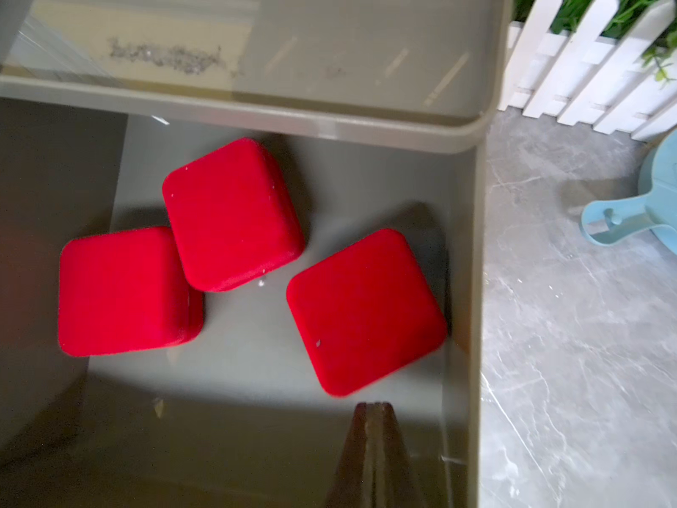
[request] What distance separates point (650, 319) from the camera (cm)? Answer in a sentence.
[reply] Point (650, 319) is at a depth of 23.2 cm.
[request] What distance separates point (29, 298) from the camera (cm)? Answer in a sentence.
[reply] Point (29, 298) is at a depth of 14.6 cm.
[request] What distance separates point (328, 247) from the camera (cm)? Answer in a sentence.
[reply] Point (328, 247) is at a depth of 14.9 cm.
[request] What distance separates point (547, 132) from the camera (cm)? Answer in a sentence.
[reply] Point (547, 132) is at a depth of 27.7 cm.
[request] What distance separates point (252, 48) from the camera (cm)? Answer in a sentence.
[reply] Point (252, 48) is at a depth of 10.4 cm.
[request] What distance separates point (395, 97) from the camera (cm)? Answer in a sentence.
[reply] Point (395, 97) is at a depth of 8.9 cm.
